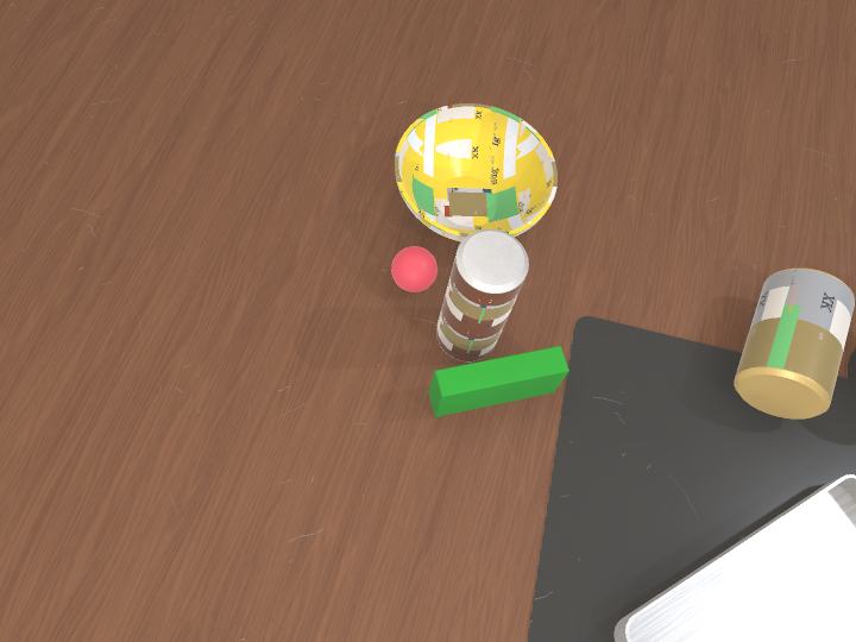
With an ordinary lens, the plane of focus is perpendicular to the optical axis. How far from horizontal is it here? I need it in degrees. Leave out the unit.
26
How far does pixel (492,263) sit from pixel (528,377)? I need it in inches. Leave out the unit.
4
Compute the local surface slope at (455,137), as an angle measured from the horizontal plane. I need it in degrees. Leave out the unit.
50
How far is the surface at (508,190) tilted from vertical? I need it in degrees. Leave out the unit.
52
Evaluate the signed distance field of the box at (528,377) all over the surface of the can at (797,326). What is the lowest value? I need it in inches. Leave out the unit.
6
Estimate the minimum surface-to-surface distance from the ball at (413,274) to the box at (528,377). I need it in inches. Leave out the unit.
3
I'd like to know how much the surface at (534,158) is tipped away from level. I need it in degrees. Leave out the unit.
61
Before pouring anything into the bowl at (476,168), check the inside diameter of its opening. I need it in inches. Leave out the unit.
5
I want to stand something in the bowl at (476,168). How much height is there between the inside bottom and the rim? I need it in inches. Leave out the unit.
2
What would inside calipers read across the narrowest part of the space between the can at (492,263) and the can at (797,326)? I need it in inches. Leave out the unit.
8
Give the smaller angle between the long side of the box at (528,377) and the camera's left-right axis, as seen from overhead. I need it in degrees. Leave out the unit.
14
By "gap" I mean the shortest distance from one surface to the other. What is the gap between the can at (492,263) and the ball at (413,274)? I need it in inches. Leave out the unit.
1
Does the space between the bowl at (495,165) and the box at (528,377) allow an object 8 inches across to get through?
no
